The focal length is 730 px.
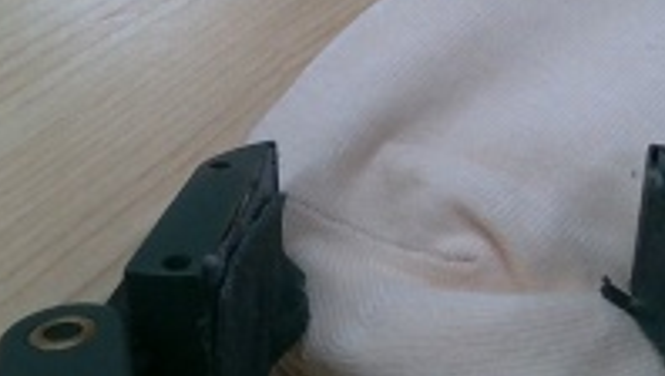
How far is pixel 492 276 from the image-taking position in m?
0.10

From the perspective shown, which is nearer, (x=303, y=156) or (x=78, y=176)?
(x=303, y=156)

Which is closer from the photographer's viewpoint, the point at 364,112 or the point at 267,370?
the point at 267,370

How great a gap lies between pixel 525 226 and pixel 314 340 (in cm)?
3.2

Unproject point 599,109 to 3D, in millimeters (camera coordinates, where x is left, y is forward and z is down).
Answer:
(-40, 106, -12)

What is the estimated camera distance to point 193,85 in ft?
0.45

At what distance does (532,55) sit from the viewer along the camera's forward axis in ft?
0.38

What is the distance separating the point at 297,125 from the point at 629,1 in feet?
0.20

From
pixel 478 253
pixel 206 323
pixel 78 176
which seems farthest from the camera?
pixel 78 176

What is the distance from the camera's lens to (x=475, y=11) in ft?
0.38

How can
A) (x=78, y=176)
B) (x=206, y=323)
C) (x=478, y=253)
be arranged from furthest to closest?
(x=78, y=176), (x=478, y=253), (x=206, y=323)

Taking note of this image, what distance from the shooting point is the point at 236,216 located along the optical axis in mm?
80

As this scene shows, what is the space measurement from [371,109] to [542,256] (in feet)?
0.10

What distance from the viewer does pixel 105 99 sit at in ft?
0.45

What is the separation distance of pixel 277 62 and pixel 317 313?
0.06 metres

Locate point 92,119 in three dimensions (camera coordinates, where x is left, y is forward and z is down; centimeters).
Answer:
(4.3, 13.5, -1.2)

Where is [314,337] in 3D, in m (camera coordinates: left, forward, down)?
(0.002, 0.091, 0.019)

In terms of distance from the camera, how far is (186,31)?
0.471 ft

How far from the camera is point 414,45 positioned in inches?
4.38

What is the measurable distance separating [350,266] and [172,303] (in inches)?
1.28

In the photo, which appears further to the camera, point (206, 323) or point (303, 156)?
point (303, 156)

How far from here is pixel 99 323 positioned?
0.07 m

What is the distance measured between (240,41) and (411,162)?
0.174 ft
